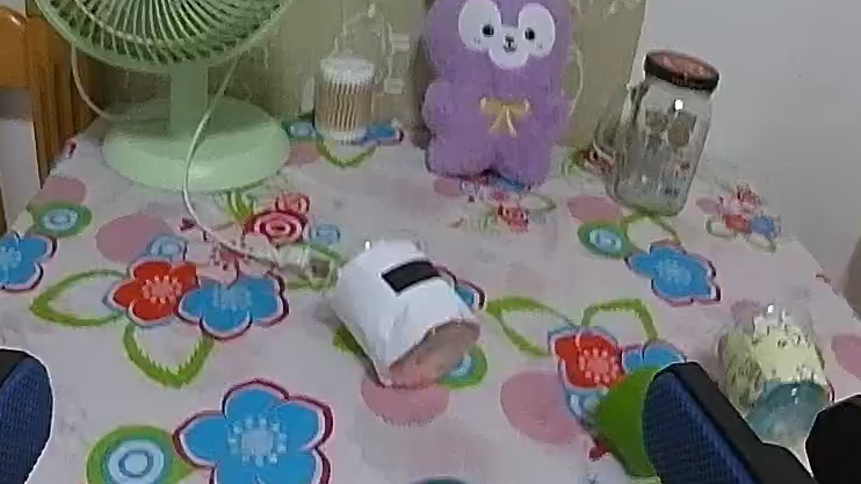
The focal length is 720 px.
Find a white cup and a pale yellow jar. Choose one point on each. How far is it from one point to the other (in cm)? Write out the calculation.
White cup: at (406, 312), depth ≈ 38.8 cm
Pale yellow jar: at (772, 365), depth ≈ 35.4 cm
Gap in the image plane ≈ 22.3 cm
Depth gap = 38.8 − 35.4 = 3.4 cm
Straight-line distance = √(gap in the image plane² + depth gap²) = √(22.3² + 3.4²) = 22.6 cm
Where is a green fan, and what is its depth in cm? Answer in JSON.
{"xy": [168, 16], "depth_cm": 49.3}
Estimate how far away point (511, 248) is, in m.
0.557
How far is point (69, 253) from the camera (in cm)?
49.3
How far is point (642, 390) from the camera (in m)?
0.348
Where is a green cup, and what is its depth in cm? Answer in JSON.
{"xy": [621, 417], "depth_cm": 35.1}
